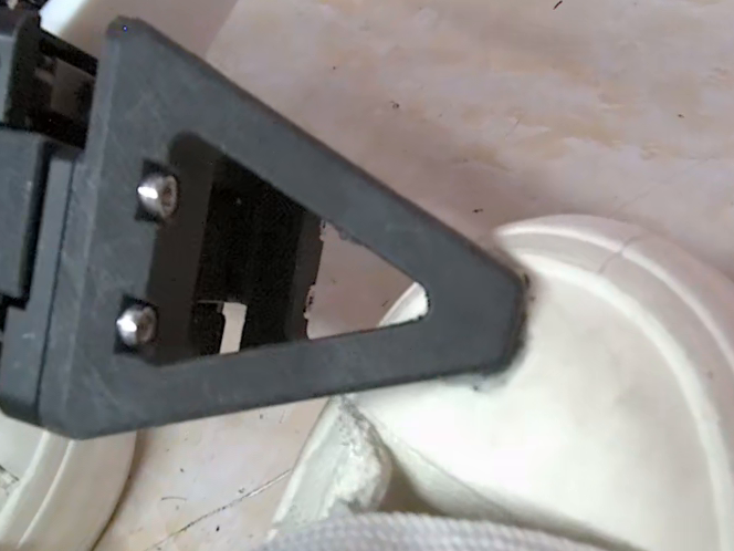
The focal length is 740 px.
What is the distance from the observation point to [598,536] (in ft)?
0.367

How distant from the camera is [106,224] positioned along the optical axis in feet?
0.395

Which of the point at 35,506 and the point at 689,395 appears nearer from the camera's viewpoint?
the point at 689,395

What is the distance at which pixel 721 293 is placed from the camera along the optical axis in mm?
131

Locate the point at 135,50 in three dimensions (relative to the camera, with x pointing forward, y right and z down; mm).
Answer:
(120, -37, -33)

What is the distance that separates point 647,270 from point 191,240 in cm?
7.8

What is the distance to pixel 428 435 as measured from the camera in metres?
0.128

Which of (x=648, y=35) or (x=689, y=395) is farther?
(x=648, y=35)

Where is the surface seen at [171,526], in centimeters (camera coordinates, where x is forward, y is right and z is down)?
(26.8, -7.4, 8.8)

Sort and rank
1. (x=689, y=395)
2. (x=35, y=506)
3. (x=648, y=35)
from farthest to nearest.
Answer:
(x=648, y=35)
(x=35, y=506)
(x=689, y=395)

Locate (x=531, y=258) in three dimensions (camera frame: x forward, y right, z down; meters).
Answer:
(0.133, 0.028, -0.002)

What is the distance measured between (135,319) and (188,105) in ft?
0.110

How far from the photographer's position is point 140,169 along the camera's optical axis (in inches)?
4.80

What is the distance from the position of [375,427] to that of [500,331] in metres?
0.029

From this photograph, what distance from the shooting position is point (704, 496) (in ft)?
0.364

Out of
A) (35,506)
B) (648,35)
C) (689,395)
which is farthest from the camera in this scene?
(648,35)

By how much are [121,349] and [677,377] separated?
0.089 meters

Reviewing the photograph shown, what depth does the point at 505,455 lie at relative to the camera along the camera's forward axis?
0.122m

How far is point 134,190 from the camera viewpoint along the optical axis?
0.399 feet

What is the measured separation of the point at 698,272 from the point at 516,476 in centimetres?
4.6

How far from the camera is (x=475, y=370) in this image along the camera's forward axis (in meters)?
0.124
